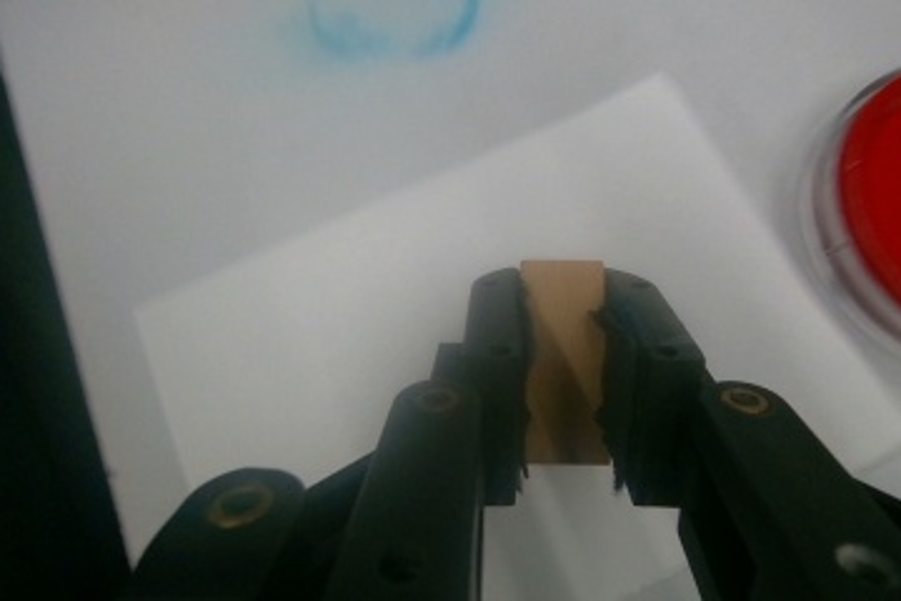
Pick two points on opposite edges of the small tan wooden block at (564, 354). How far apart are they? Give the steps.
True span ~ 3.5 cm
Endpoints: (562, 260), (568, 460)
Apparent span = sqrt((568 - 562)**2 + (460 - 260)**2) = 200 px
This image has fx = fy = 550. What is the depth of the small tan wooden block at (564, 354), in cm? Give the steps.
Depth = focal length * true span / apparent span = 550 * 3.5 / 200 = 9.6 cm
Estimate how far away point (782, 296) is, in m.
0.13
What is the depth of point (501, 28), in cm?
15.2
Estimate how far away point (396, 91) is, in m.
0.15
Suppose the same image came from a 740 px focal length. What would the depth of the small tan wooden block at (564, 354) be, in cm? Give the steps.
Depth = focal length * true span / apparent span = 740 * 3.5 / 200 = 12.9 cm
